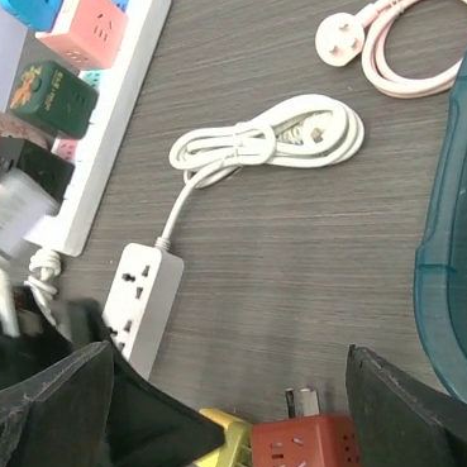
Query: Pushing the white power strip leftward: does that bring it nearer the image centre?
Result: no
Query: Would a person facing the camera need to reach to their left to get the dark green adapter?
Result: no
Query: Does the dark green adapter appear somewhere other than right of the photo's centre?
Result: yes
